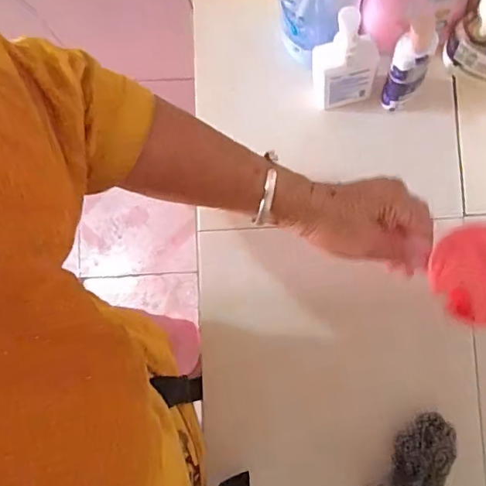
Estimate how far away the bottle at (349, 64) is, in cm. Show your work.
Opposite edges: (344, 7), (344, 106)
Real size ≈ 10.1 cm
Size in pixels = 106 - 7 = 99 px
Focal length ≈ 500 px
Distance from the camera = focal length × real size / size in pixels = 500 × 10.1 / 99 = 51.0 cm
